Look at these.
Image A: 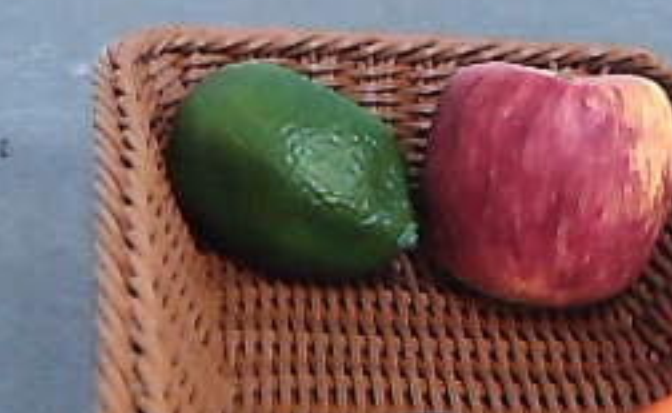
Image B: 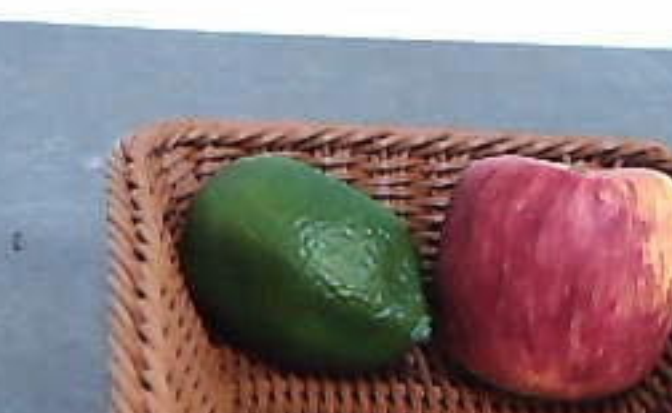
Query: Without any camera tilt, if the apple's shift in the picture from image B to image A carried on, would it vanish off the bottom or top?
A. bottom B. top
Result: B.
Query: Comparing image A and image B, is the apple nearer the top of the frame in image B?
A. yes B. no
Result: B.
